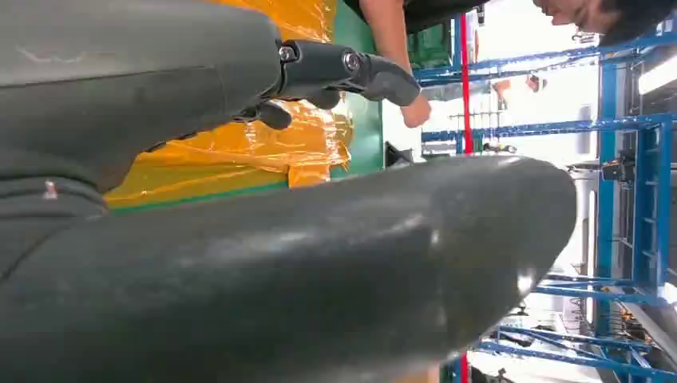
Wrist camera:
[INFO] nearest pick (point (x=341, y=157), point (x=172, y=199)): Point (x=172, y=199).
[INFO] dist point (x=341, y=157) to point (x=172, y=199): 35.5cm.
